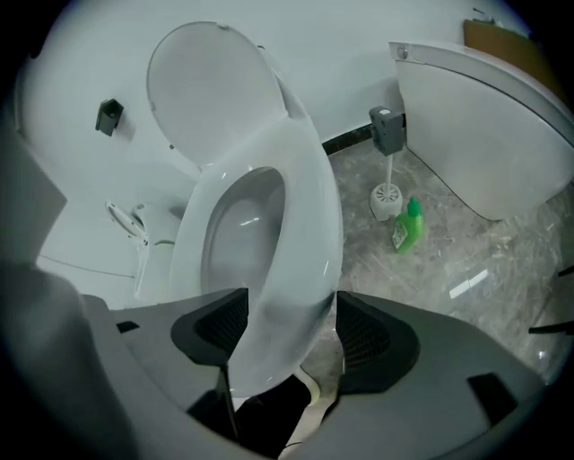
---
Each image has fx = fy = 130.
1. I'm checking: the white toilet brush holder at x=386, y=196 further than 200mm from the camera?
Yes
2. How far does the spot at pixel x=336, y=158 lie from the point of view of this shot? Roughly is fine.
700mm
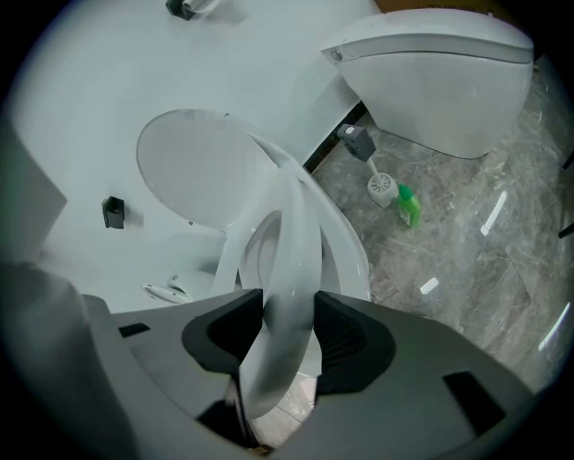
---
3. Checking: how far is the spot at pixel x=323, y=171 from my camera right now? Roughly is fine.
788mm
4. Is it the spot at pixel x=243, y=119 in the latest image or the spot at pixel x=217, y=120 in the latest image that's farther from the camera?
The spot at pixel x=243, y=119 in the latest image
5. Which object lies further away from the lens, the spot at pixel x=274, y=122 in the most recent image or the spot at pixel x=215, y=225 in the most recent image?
The spot at pixel x=274, y=122 in the most recent image
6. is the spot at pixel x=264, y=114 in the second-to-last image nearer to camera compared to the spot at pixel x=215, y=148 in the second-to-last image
Yes
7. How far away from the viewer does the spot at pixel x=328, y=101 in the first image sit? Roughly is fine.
495mm
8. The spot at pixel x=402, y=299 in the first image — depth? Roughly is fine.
316mm
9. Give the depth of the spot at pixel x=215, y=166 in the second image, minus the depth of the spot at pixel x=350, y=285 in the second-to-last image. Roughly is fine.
-71mm
